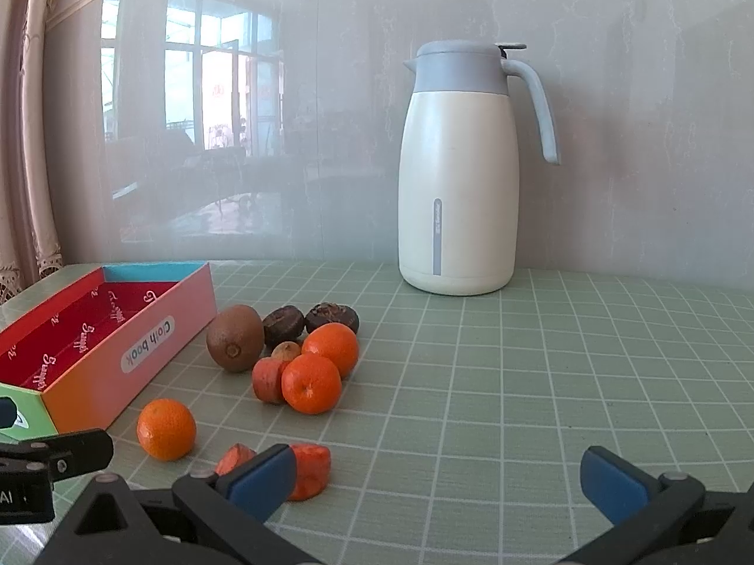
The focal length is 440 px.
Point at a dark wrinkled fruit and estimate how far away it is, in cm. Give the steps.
Pixel: (327, 308)
Edges: (305, 316), (358, 319)
Size in the image = sqrt((358 - 305)^2 + (319 - 316)^2) = 53 px
Physical size ≈ 4.5 cm
Distance from the camera = focal length * physical size / size in the image = 440 * 4.5 / 53 = 37.4 cm
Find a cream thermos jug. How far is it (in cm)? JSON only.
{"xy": [458, 176], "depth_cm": 39.9}
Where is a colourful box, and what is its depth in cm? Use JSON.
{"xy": [62, 337], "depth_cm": 34.2}
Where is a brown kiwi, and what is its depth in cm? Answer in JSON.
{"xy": [236, 332], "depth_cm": 30.5}
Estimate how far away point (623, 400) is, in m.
0.30
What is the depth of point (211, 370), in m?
0.33
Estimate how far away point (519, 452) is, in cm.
25.6
